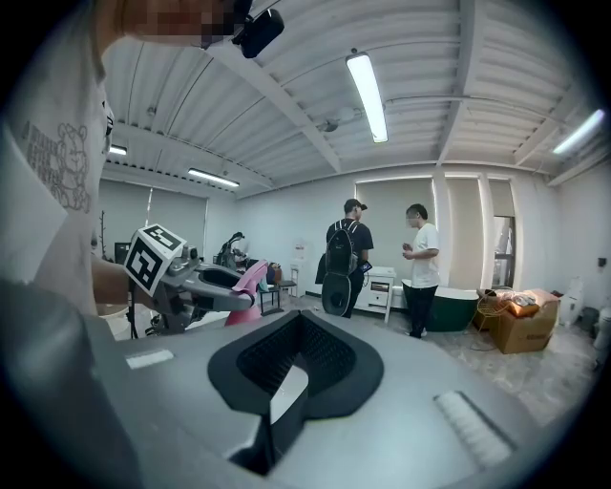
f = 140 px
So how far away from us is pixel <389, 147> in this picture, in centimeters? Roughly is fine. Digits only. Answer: 200
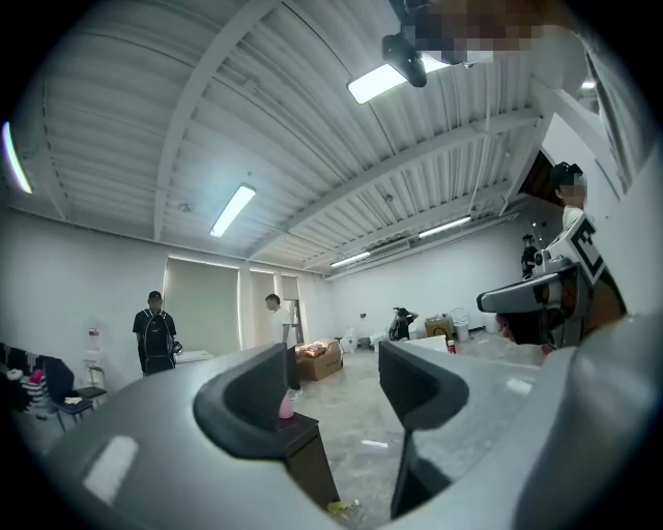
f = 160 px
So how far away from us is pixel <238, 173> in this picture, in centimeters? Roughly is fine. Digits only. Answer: 147
